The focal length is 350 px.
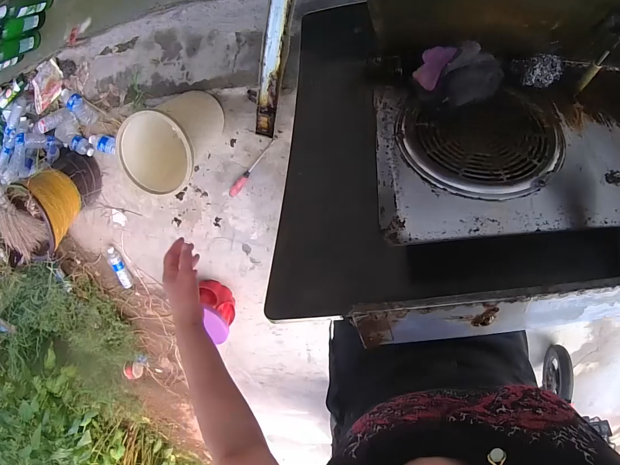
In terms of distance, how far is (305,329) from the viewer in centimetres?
157.0

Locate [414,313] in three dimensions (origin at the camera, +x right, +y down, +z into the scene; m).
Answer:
(0.091, 0.071, 0.292)

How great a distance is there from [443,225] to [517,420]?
0.236 metres

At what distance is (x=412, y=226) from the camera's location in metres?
0.395

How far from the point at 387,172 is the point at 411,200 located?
0.159 feet

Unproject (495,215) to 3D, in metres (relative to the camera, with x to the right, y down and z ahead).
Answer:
(0.214, -0.025, 0.367)

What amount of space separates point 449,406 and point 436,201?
244 millimetres

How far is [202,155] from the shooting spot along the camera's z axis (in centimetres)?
113.2

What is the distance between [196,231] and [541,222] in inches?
47.50

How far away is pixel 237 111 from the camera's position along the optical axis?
1042mm

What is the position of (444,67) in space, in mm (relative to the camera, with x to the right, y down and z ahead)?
(163, -225, 401)

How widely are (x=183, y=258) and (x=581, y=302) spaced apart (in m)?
0.494

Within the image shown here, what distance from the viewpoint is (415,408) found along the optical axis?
0.801 ft

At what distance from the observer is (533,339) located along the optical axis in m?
1.363

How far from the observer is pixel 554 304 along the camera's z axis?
0.848ft

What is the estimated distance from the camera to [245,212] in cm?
126.2

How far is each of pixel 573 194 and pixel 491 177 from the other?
0.113 metres

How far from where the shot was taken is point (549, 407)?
0.206m
